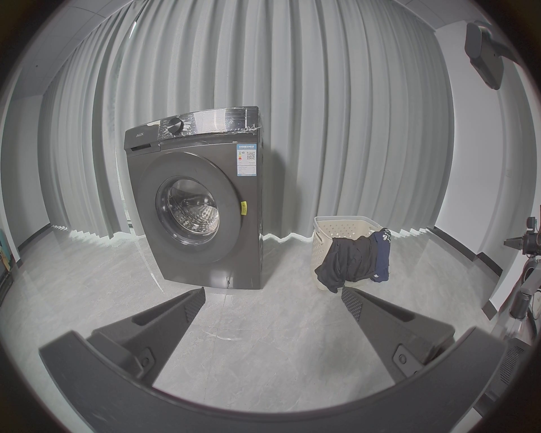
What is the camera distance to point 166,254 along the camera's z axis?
2.119ft

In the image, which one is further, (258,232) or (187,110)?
(187,110)

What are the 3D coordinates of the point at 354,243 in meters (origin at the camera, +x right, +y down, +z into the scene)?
(0.374, 0.121, 0.590)

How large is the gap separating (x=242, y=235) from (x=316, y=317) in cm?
52.4

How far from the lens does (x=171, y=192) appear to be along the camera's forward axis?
0.58m

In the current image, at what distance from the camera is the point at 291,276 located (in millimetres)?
855

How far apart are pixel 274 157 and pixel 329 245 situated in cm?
70.9

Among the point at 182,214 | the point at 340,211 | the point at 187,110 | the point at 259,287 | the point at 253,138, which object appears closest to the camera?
the point at 253,138

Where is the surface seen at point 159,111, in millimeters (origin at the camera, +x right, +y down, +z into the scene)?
(-838, -794, 794)

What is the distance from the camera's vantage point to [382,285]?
72.1cm

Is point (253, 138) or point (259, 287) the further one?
point (259, 287)

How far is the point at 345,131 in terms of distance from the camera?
35.03 inches

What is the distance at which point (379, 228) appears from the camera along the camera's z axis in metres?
0.71

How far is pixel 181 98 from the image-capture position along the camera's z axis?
77.2 cm

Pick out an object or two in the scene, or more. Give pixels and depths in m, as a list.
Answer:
- basket [344, 229]: 0.852 m
- machine [196, 197]: 0.637 m

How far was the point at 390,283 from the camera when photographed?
72.3 centimetres

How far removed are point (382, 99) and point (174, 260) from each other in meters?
1.82

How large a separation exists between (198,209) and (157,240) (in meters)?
0.25
